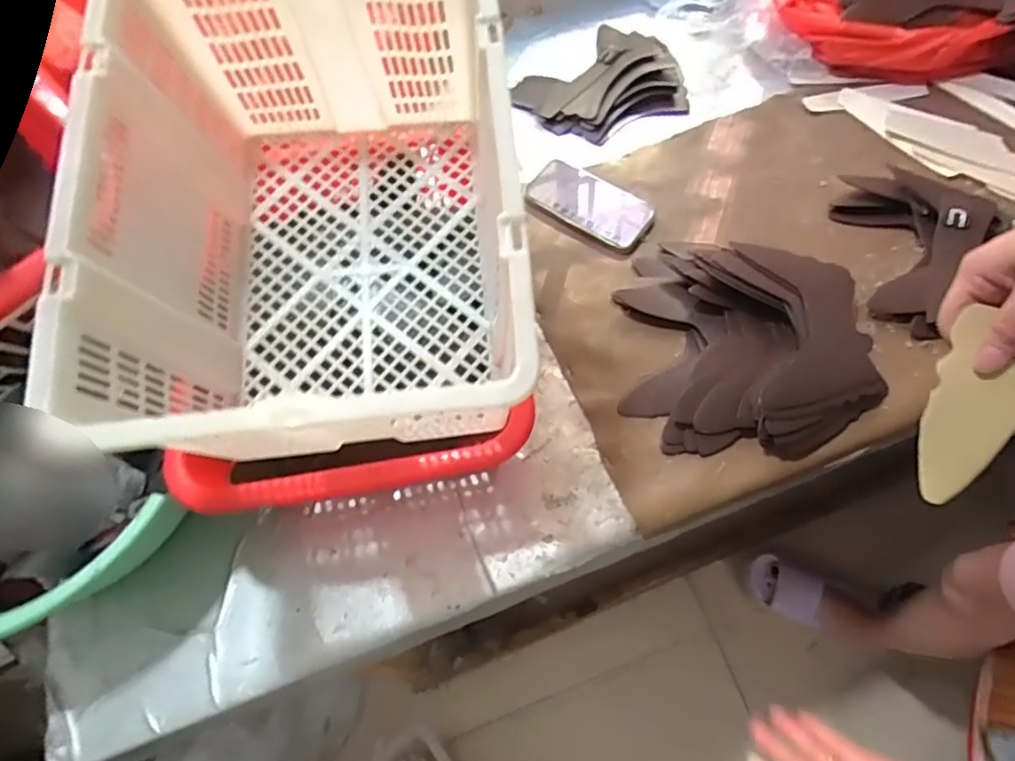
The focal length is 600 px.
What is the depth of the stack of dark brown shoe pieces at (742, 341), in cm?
63.1
